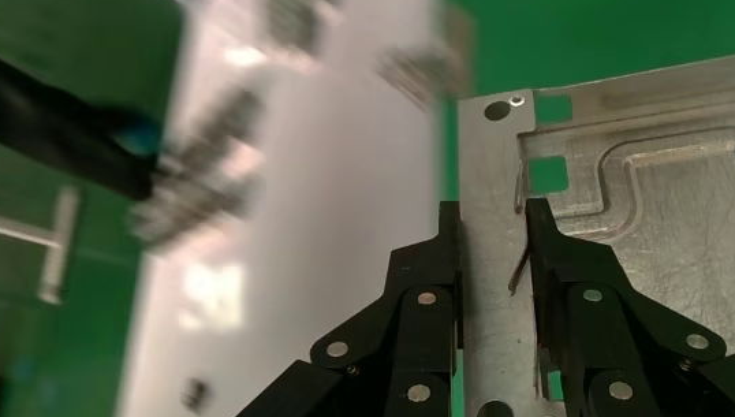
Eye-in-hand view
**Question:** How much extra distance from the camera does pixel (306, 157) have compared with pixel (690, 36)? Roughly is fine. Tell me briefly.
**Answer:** It's 0.32 meters farther away.

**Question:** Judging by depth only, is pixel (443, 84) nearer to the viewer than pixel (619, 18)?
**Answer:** Nope

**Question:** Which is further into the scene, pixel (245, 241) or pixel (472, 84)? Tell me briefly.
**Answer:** My answer is pixel (245, 241).

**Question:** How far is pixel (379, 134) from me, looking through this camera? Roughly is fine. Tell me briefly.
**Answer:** Its depth is about 0.56 meters.

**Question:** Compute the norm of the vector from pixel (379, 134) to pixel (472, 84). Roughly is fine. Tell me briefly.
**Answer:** They're about 0.20 meters apart.

